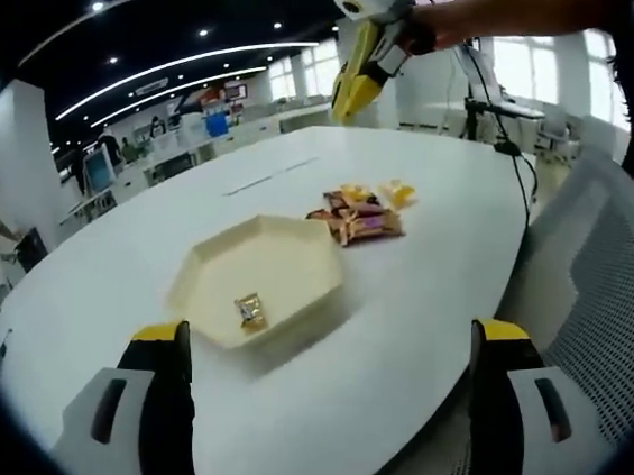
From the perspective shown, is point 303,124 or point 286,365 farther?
point 303,124

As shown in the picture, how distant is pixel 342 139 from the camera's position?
86.7 centimetres

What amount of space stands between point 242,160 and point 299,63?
5901 millimetres

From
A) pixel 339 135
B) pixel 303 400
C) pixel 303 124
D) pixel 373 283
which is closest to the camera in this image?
pixel 303 400

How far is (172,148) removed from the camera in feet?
6.431

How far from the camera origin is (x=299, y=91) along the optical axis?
5.337 metres

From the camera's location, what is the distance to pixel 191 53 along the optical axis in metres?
3.361

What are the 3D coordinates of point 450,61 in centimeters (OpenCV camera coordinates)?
(241.4, -317.0, 289.4)

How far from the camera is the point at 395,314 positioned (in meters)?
0.210

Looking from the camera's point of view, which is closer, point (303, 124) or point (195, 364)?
point (195, 364)

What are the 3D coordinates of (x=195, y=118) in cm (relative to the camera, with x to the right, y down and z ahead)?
(-131.3, -124.2, 206.0)

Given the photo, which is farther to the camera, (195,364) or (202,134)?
(202,134)

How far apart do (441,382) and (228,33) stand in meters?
5.625

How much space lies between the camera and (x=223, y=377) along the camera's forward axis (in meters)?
0.178

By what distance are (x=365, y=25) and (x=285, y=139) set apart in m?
0.924

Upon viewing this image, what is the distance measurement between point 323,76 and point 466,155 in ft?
18.239

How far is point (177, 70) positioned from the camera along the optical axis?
400.2 cm

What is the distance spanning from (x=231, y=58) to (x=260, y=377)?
22.860 ft

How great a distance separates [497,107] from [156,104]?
278.29 inches

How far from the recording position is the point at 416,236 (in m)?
0.303

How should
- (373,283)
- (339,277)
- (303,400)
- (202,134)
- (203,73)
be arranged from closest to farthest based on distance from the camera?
(303,400) → (339,277) → (373,283) → (202,134) → (203,73)

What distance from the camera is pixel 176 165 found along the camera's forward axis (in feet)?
9.067

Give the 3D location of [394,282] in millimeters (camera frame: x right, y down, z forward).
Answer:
(84, 50, 246)
